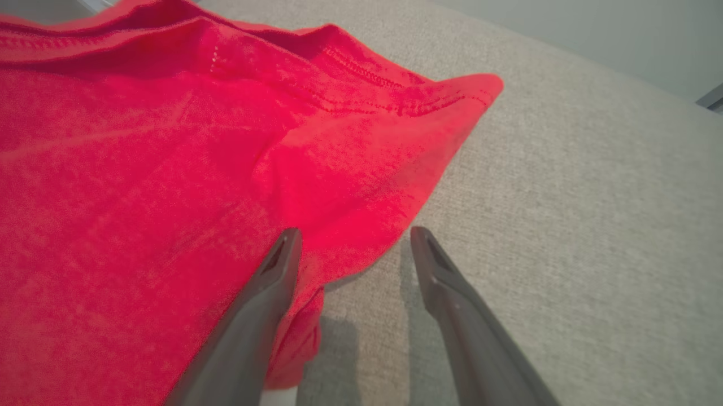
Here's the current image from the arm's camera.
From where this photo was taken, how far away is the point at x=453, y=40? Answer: 7.1 inches
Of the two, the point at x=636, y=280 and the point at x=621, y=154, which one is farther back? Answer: the point at x=621, y=154
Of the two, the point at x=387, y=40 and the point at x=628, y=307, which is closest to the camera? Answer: the point at x=628, y=307
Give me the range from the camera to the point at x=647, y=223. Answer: 4.8 inches
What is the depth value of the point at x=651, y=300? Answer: 4.2 inches
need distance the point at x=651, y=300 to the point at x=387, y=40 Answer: 7.4 inches
